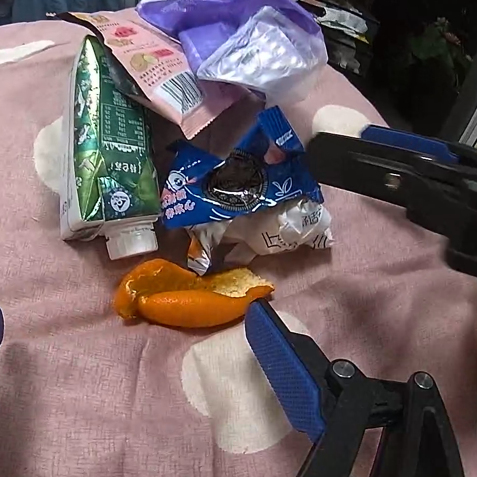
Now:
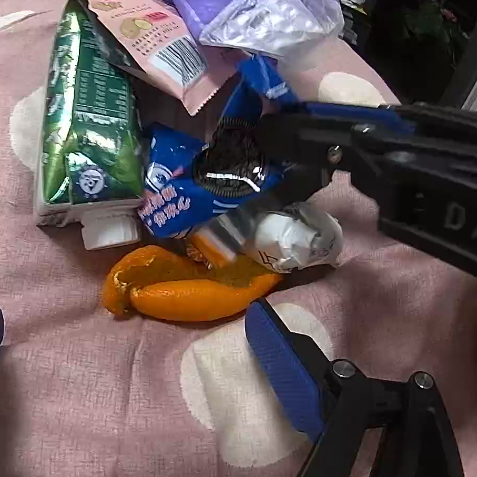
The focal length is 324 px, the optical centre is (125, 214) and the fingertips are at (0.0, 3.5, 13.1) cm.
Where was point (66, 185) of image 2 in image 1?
[99, 204]
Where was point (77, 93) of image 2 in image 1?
[102, 125]
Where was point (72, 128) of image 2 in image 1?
[101, 155]
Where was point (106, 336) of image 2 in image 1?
[117, 336]
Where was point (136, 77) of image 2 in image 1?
[145, 107]
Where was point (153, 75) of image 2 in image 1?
[157, 104]
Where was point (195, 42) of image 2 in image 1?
[194, 76]
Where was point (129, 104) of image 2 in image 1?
[145, 133]
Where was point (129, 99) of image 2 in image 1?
[145, 129]
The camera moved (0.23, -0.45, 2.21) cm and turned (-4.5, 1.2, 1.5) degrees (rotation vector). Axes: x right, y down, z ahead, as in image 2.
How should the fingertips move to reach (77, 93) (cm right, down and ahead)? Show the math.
Same point in image 1: (102, 125)
Lens distortion: too large to triangulate
Estimated depth: about 13.6 cm
Right of the camera: about -2.1 cm
Down from the camera: about -5.4 cm
Offset = (right, down, depth) - fingertips = (-2.1, -5.4, 13.6) - (0.0, 3.5, 13.1) = (-2.1, -8.9, 0.5) cm
Between the fingers? no
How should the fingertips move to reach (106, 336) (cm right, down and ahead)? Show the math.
Same point in image 1: (117, 336)
Lens distortion: small
Without the rotation = (117, 336) rotated by (4.5, -1.2, -1.5) degrees = (113, 308)
Parallax in y = 308 - 336 = -28 px
Pixels from centre = 308 - 214 = 94 px
Depth = (focal length * move down - pixels from centre * move ahead) / parallax = (324 * (-0.45) - 94 * 2.21) / (-28) = (-145.8 - 207.74) / (-28) = -353.54 / (-28) = 12.6 cm
Right of the camera: about -0.8 cm
Down from the camera: about 5.0 cm
Offset = (right, down, depth) - fingertips = (-0.8, 5.0, 12.6) - (0.0, 3.5, 13.1) = (-0.8, 1.5, -0.5) cm
Between the fingers? maybe
